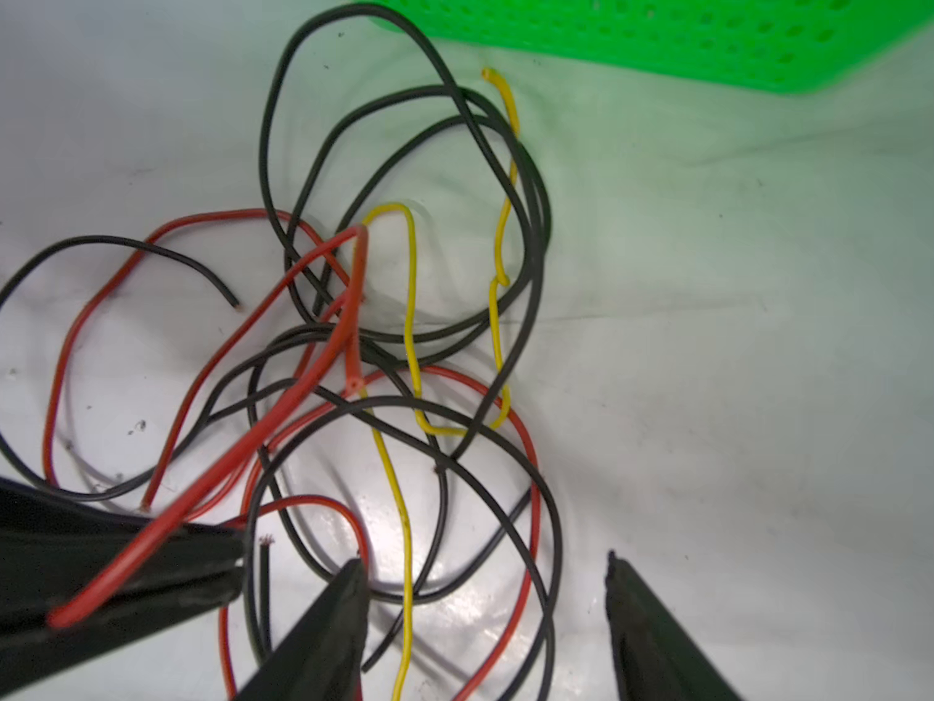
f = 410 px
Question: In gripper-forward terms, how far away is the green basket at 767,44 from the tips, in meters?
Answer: 0.078 m

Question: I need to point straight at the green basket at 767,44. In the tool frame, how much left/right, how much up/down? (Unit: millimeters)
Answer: right: 78 mm; up: 109 mm

